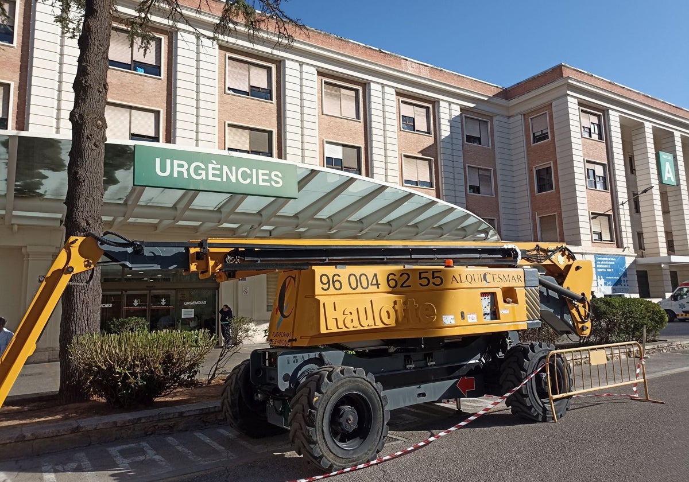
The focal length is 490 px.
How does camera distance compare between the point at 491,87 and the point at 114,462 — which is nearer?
the point at 114,462

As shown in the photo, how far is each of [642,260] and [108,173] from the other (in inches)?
1224

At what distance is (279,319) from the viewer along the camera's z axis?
20.5 feet

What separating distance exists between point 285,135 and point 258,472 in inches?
681

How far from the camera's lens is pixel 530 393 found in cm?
678

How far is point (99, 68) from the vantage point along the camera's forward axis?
8.58m

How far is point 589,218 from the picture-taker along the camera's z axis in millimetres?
28031

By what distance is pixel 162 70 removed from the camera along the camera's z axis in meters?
18.8

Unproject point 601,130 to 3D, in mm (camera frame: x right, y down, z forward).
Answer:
(15647, -6731, 30000)

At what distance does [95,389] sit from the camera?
7.29m

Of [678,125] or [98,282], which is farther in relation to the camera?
[678,125]

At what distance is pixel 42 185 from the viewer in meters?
12.9

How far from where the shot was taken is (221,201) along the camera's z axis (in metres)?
15.1

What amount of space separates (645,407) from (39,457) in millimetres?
8466

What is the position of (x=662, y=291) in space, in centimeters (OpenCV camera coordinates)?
(2042, 323, 3166)

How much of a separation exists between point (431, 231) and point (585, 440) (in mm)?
14161

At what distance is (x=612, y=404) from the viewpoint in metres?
7.93

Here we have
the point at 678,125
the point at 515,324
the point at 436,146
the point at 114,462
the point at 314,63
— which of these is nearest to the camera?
the point at 114,462

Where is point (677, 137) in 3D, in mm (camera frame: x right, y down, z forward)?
(23089, -7179, 34125)

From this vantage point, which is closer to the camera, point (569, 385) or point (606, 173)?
point (569, 385)

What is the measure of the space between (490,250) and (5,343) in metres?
8.65

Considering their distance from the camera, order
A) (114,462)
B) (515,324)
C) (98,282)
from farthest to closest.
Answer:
1. (98,282)
2. (515,324)
3. (114,462)

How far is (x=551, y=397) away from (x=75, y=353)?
6.91 m
